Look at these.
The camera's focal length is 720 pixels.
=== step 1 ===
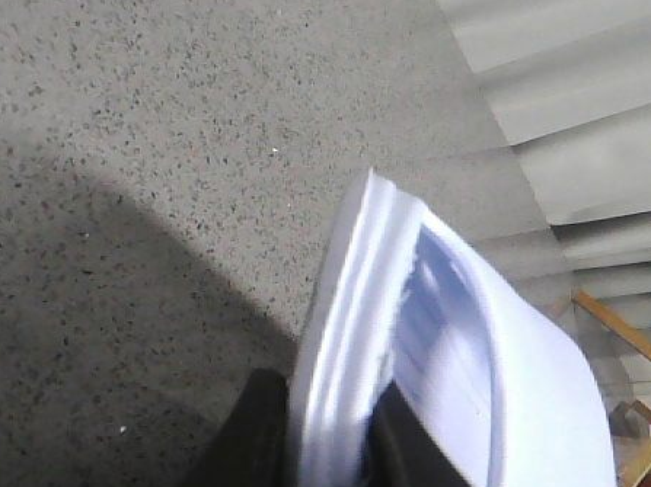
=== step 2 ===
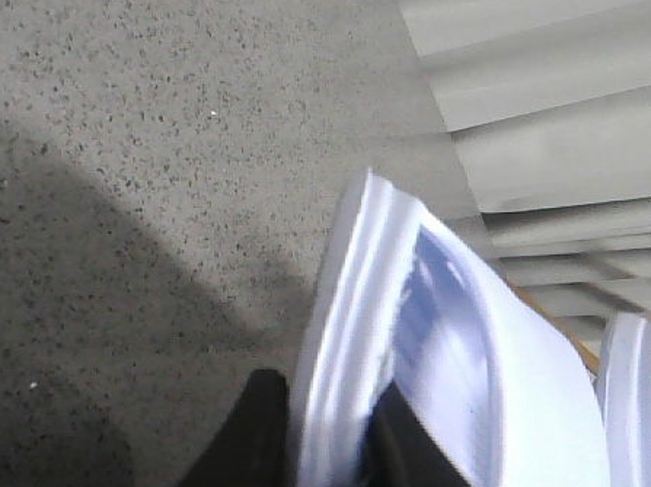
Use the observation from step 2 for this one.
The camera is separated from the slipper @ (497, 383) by 140 mm.
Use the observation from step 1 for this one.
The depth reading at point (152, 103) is 269 mm.
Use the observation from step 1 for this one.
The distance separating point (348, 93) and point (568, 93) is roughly 392 mm.
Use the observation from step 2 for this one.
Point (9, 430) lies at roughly 213 mm from the camera.
